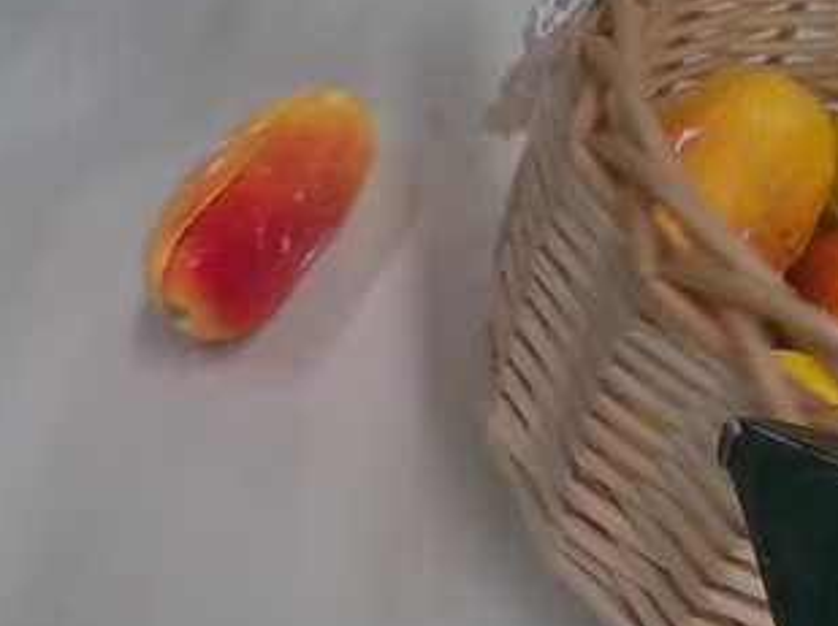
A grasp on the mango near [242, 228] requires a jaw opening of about 1.7 inches.
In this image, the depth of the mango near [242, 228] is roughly 11.8 inches.
